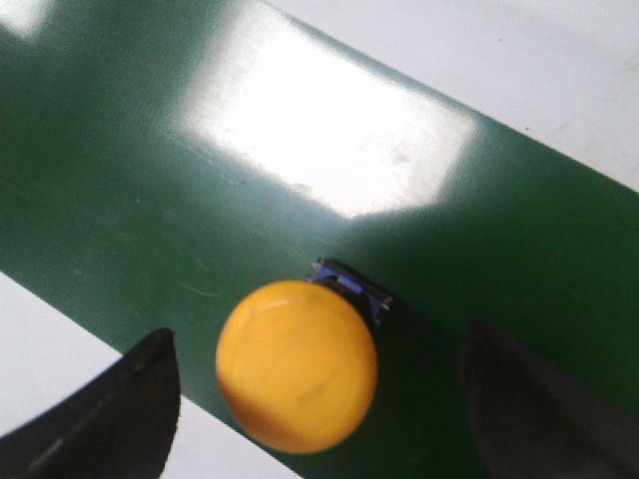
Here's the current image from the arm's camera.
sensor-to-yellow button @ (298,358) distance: 10.4 cm
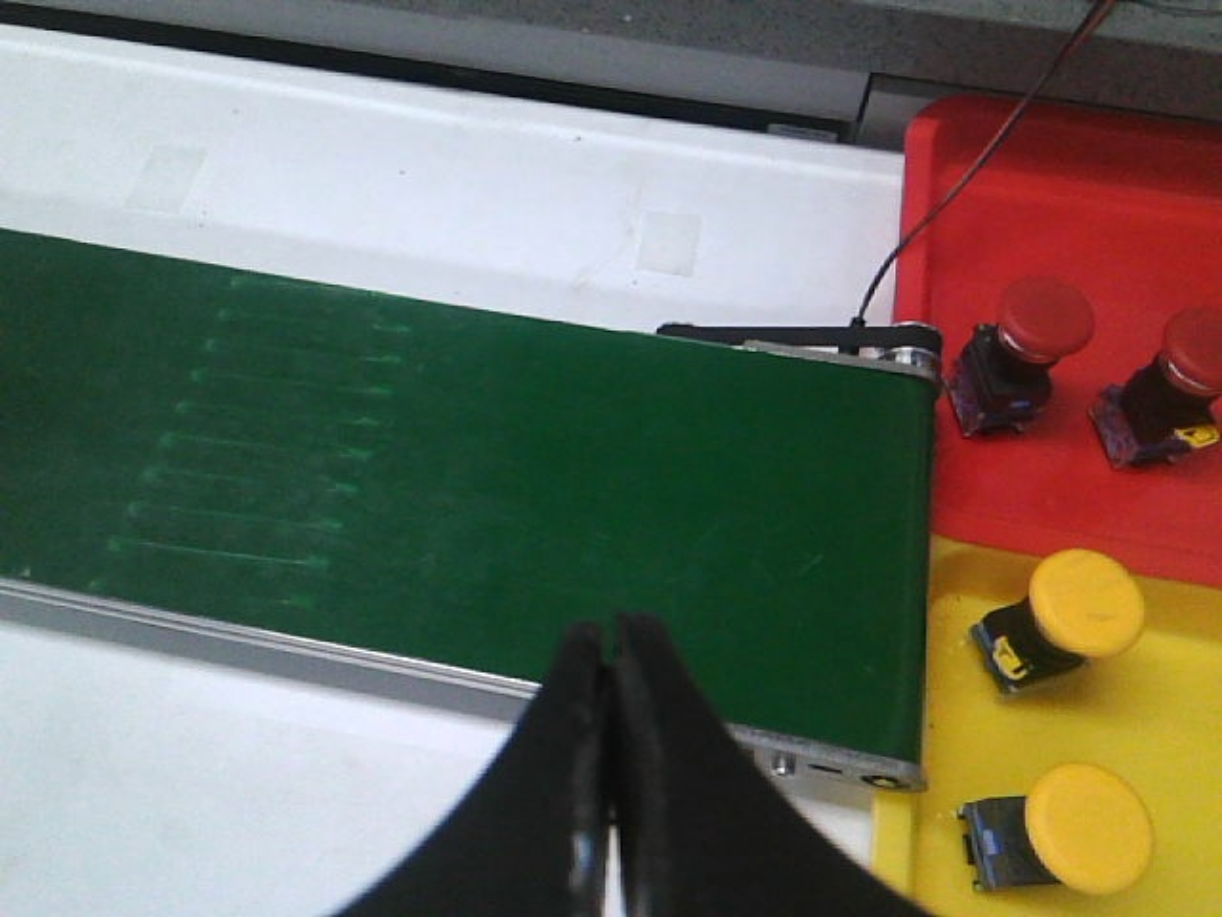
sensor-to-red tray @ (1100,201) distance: 49.8 cm
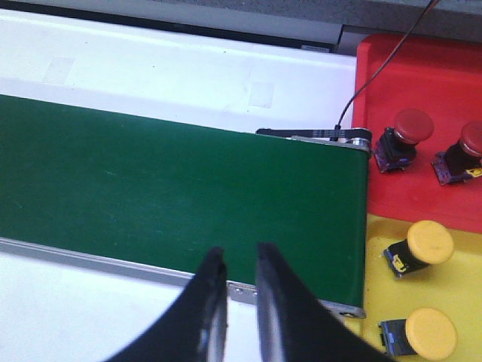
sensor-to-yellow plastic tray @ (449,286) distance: 37.2 cm
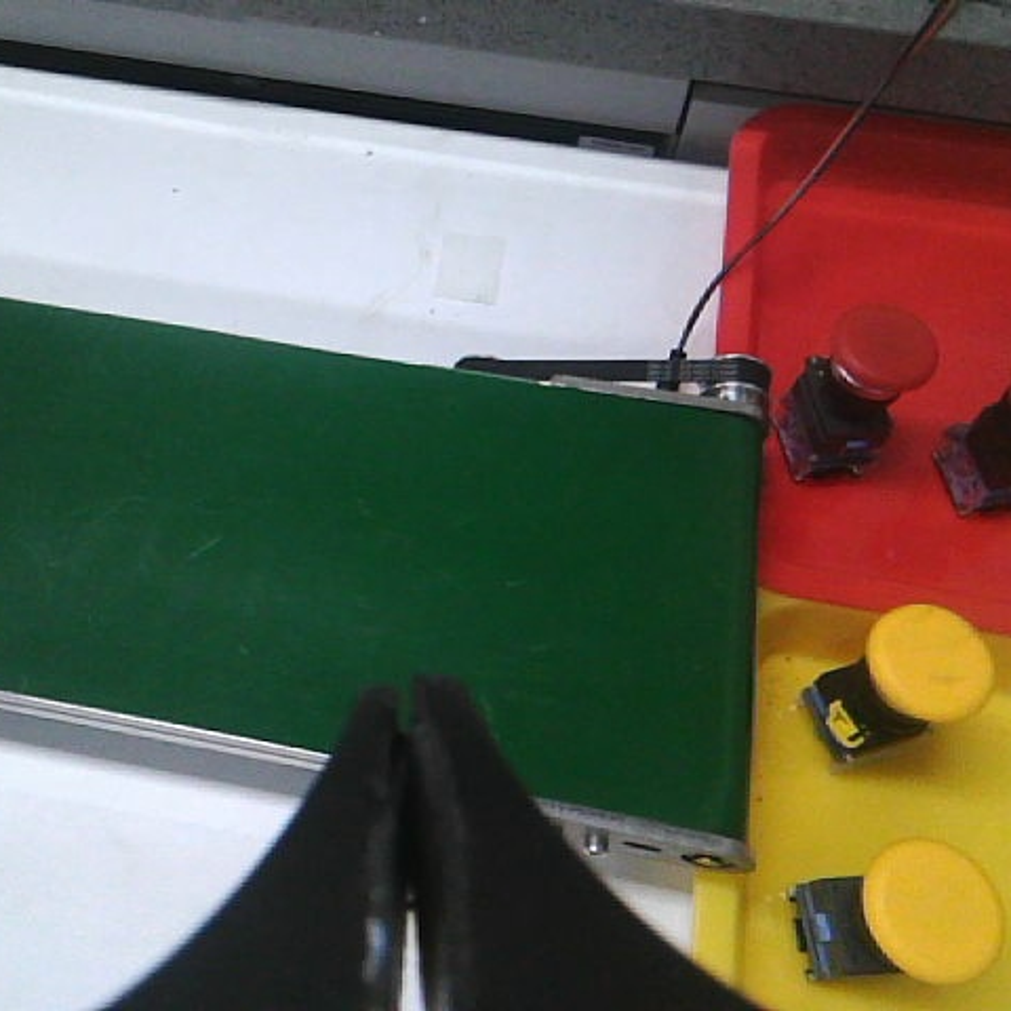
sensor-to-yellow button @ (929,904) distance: 28.5 cm
